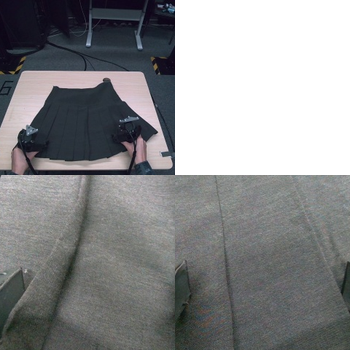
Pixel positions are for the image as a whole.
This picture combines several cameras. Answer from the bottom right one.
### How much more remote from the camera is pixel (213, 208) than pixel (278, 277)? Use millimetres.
Pixel (213, 208) is 24 mm farther back.

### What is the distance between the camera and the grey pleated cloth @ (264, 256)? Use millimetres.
It's about 108 mm away.

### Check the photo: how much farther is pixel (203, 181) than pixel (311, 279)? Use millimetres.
Depth difference is 42 mm.

